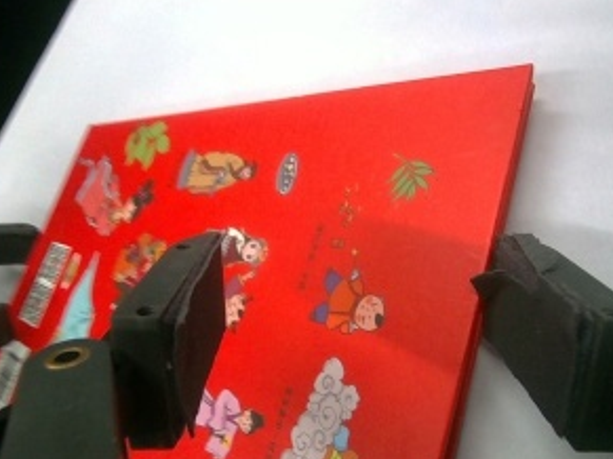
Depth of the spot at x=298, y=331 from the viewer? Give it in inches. 4.6 inches
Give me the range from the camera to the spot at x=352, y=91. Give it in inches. 5.8 inches
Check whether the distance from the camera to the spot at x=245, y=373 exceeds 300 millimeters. no
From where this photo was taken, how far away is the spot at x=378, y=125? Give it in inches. 5.1 inches
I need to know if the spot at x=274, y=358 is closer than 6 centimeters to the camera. no
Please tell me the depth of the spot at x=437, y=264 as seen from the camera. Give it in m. 0.096 meters
